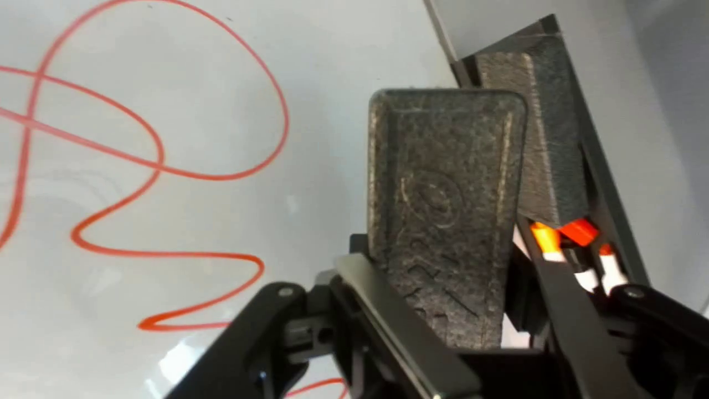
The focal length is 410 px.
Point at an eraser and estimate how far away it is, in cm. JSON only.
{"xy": [443, 194], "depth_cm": 13.5}
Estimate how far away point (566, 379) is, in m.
0.081
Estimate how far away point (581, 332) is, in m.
0.093
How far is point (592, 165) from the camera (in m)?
0.272
